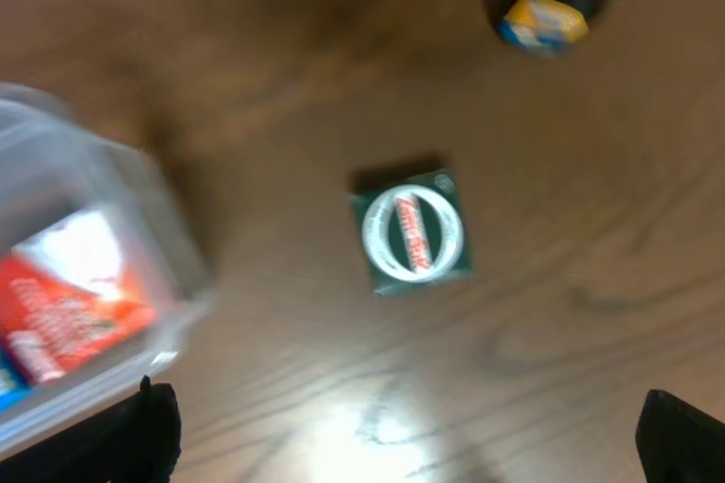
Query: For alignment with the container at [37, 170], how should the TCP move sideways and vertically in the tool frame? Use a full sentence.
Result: To point right at the container at [37, 170], I need to shift 22.5 cm to the left and 0.2 cm up.
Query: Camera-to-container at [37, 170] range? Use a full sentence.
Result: From the look of it, the container at [37, 170] is 27.8 cm from the camera.
